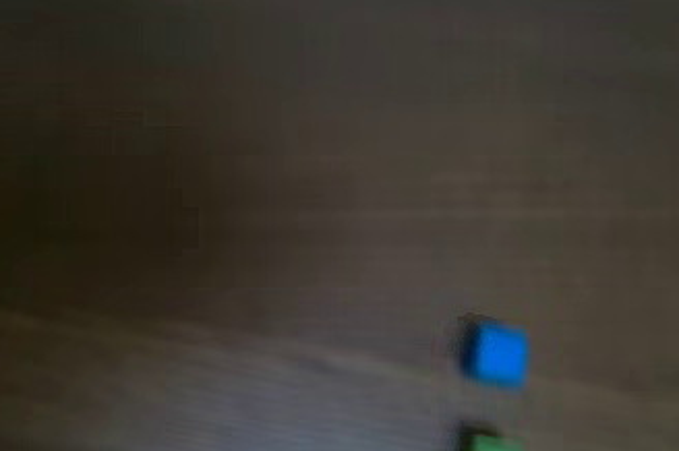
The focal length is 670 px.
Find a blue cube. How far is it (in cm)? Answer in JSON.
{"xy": [495, 354], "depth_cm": 38.4}
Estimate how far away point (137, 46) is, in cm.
43.2
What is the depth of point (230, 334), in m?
0.395
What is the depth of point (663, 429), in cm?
40.6
